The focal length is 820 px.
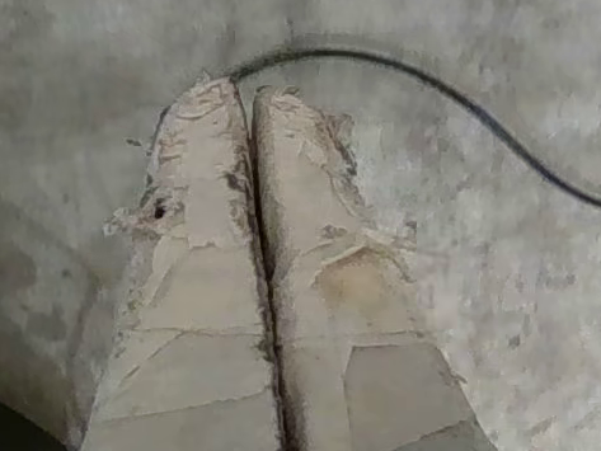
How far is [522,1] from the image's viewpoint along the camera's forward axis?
0.540m

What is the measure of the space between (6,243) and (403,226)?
271mm

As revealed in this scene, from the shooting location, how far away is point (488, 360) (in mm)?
600

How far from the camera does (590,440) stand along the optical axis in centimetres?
62.6

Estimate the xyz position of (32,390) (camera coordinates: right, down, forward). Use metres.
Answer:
(-0.192, 0.118, 0.573)

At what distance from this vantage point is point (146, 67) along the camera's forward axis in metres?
0.523

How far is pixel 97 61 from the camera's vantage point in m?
0.519

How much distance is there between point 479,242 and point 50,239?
291mm

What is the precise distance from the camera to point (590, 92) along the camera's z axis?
1.839 feet

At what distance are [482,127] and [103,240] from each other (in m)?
0.264

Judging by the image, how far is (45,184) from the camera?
536 millimetres

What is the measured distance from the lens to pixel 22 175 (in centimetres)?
53.3

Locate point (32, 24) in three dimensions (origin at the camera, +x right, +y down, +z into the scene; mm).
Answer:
(-175, -130, 508)

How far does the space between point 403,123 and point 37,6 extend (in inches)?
9.90

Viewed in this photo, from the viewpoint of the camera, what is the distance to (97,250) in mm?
552

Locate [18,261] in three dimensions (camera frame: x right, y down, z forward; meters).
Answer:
(-0.196, 0.025, 0.547)
